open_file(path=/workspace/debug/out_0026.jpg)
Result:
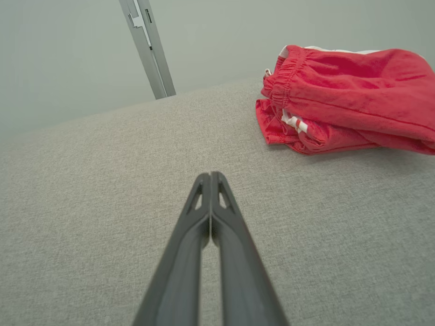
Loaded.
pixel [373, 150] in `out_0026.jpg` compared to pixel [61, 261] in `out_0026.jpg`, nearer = pixel [61, 261] in `out_0026.jpg`
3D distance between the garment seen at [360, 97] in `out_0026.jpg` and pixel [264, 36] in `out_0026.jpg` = 59.9 centimeters
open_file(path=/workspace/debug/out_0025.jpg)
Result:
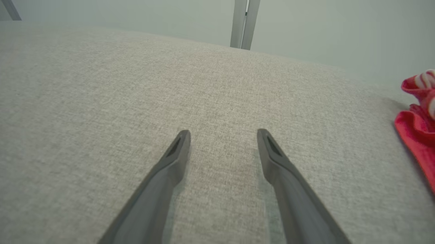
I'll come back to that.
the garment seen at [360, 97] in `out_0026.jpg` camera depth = 20.2 centimeters
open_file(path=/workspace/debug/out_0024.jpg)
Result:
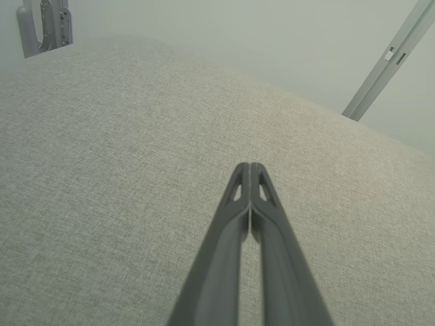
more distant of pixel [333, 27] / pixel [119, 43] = pixel [333, 27]
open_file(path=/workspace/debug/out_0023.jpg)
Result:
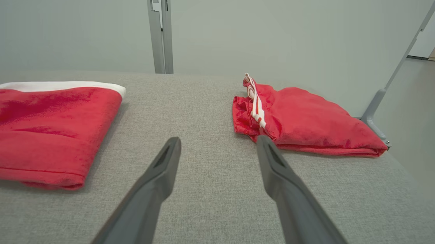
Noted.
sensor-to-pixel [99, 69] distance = 73.1 centimeters
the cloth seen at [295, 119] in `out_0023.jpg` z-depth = 25.8 centimeters
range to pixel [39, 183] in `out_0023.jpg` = 17.7 centimeters
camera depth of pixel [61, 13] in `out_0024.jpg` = 77.3 centimeters
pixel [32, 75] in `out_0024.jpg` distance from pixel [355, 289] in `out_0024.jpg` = 39.6 centimeters
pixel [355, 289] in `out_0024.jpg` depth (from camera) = 19.1 centimeters
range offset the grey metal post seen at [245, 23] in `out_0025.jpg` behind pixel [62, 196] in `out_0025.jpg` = 45.2 centimeters
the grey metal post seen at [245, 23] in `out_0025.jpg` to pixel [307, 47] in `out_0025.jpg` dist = 21.6 centimeters
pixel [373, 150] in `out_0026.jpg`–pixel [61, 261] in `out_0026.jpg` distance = 32.0 centimeters
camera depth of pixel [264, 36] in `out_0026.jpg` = 70.3 centimeters
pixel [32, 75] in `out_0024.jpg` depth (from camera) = 28.2 centimeters
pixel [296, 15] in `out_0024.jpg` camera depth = 63.2 centimeters
